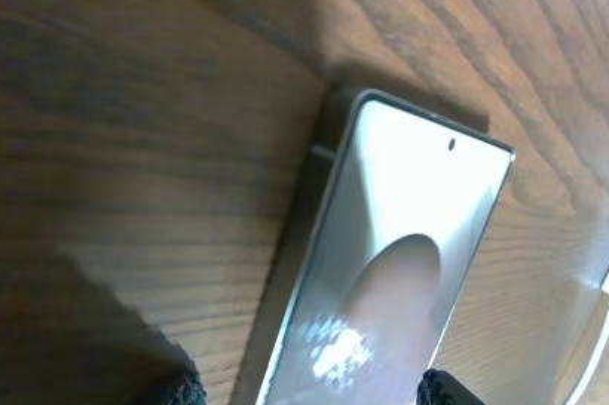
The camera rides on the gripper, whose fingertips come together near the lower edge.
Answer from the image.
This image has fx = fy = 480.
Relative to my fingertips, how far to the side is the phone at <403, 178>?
My estimate is 2.3 cm to the right.
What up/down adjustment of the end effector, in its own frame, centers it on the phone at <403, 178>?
Move the gripper 3.4 cm up.
